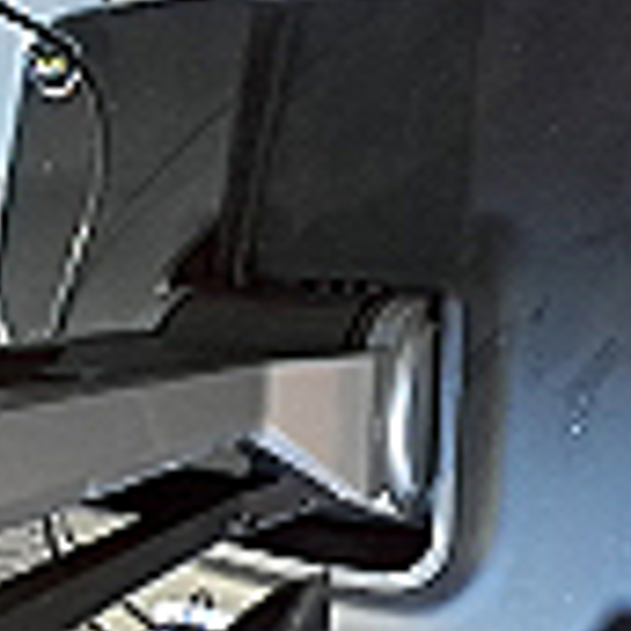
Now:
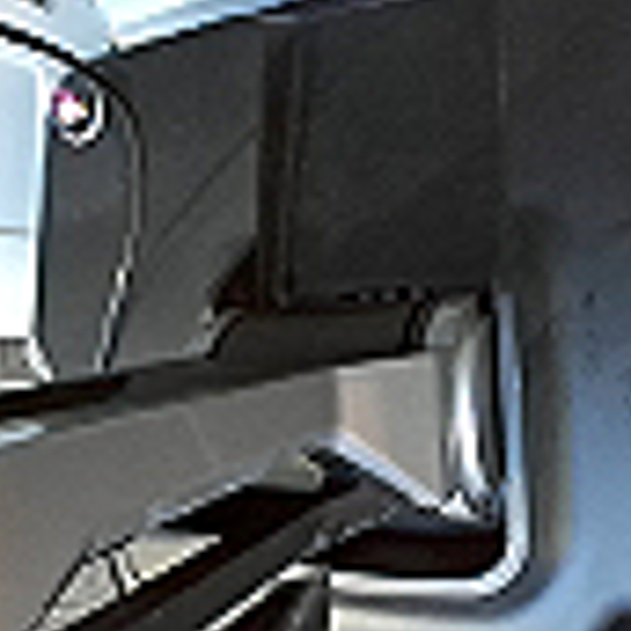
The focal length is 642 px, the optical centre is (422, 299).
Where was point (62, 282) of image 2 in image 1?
[23, 236]
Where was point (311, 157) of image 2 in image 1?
[286, 139]
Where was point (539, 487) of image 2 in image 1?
[467, 491]
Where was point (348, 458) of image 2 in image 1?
[271, 451]
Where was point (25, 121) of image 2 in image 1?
[3, 69]
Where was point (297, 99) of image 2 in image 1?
[277, 77]
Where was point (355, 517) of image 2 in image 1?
[271, 510]
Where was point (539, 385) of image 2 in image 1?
[479, 391]
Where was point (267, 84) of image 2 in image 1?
[248, 60]
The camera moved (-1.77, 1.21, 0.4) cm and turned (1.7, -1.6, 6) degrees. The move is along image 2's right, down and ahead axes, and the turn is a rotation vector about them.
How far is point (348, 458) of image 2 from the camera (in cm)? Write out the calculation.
Same point in image 1: (271, 451)
Lens distortion: small
Corrected for the turn = (271, 451) rotated by (-1.7, 1.6, -6) degrees = (306, 484)
Parallax in x = 306 - 348 = -42 px
Pixels from centre = 306 - 422 = -116 px
Depth = (focal length * move right - pixels from centre * move ahead) / parallax = (642 * (-1.77) - (-116) * 0.4) / (-42) = (-1136.34 - (-46.4)) / (-42) = -1089.94 / (-42) = 26.0 cm
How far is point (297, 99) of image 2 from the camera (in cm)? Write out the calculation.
Same point in image 1: (277, 77)
Lens distortion: small
Corrected for the turn = (277, 77) rotated by (-1.7, 1.6, -6) degrees = (276, 115)
Parallax in x = 276 - 297 = -21 px
Pixels from centre = 276 - 422 = -146 px
Depth = (focal length * move right - pixels from centre * move ahead) / parallax = (642 * (-1.77) - (-146) * 0.4) / (-21) = (-1136.34 - (-58.4)) / (-21) = -1077.94 / (-21) = 51.3 cm
